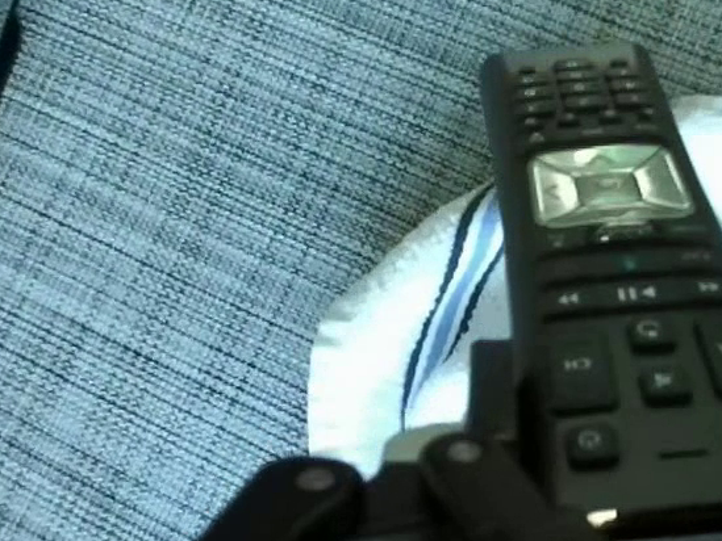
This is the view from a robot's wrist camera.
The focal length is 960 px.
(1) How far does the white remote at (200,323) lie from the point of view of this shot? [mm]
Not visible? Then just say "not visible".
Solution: not visible
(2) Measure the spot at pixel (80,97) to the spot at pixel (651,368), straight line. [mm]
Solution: 273
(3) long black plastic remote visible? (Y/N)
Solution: Y
